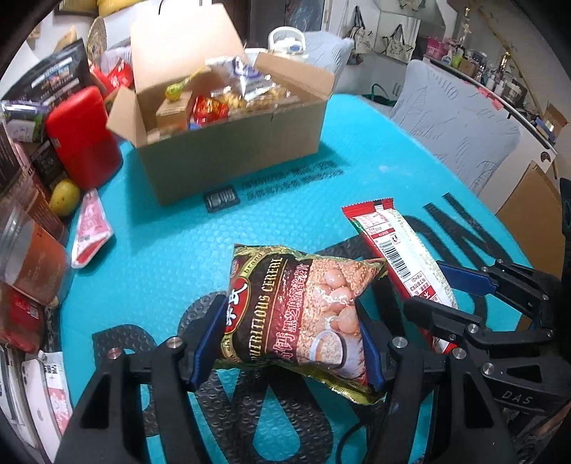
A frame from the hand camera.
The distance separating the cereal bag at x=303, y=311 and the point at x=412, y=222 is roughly 23 centimeters.
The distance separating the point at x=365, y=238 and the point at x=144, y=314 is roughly 19 centimeters.
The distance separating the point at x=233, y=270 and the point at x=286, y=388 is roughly 10 centimeters.
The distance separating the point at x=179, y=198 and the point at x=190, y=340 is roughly 20 centimeters.
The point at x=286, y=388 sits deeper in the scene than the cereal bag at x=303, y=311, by 6 centimeters.
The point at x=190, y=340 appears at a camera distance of 8 centimeters.
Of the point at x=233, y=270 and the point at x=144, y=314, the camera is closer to the point at x=233, y=270.
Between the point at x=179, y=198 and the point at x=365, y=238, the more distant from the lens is the point at x=179, y=198.
